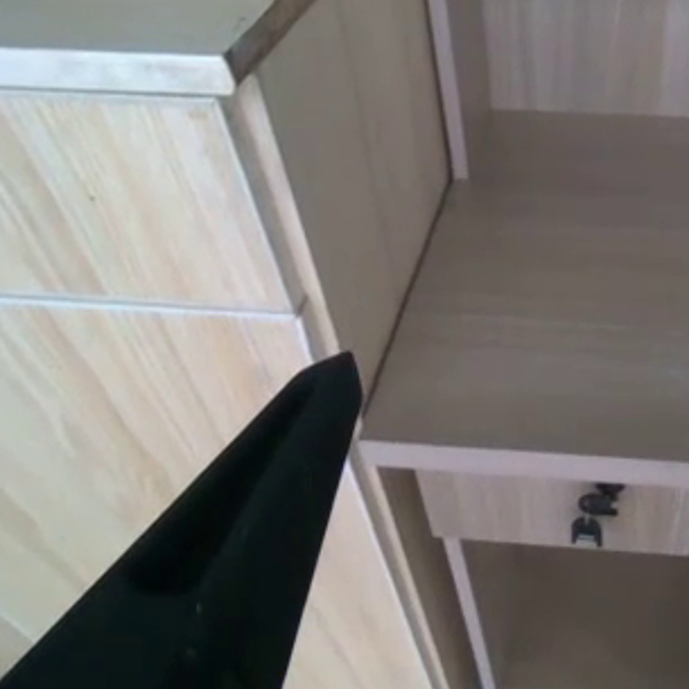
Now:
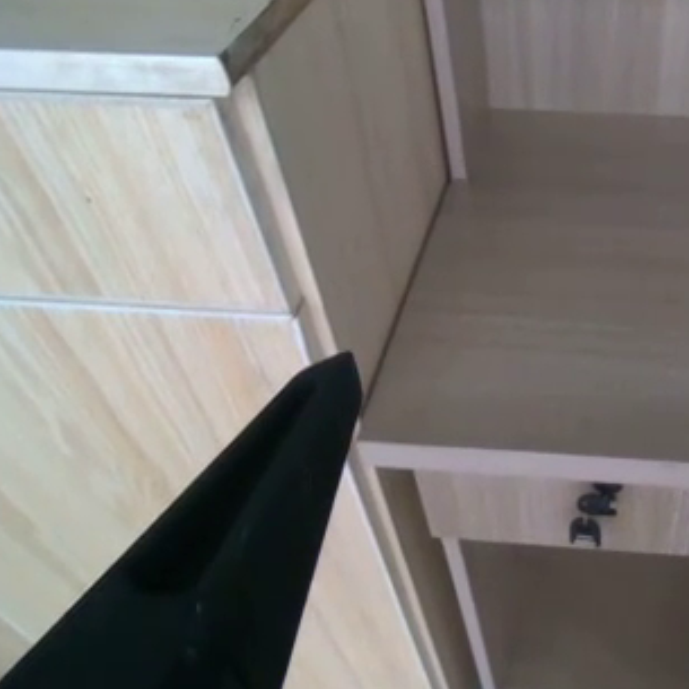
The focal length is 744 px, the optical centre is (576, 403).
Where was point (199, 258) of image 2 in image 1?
[203, 257]
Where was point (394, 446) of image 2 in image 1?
[395, 445]
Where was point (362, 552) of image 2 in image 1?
[363, 551]
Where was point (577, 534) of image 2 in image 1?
[578, 534]
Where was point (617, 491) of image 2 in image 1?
[619, 491]
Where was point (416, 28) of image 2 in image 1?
[419, 28]
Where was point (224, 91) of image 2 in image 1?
[229, 90]
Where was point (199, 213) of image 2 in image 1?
[203, 212]
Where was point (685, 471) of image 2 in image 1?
[687, 470]
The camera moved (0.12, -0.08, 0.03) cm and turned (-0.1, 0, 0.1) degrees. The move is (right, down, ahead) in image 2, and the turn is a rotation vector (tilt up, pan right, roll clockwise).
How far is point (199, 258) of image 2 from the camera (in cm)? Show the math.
Match in image 1: (203, 257)
Lens distortion: small
Without the rotation = (203, 257) rotated by (0.1, 0, -0.1) degrees = (203, 256)
Shift in x = 203 − 199 = 4 px, too small to triangulate
Depth ≈ 38.1 cm
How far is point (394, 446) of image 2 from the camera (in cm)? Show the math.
Match in image 1: (395, 445)
Lens distortion: small
Without the rotation = (395, 445) rotated by (0.1, 0, -0.1) degrees = (395, 444)
Shift in y = 444 − 446 = -2 px, too small to triangulate
Depth ≈ 48.0 cm
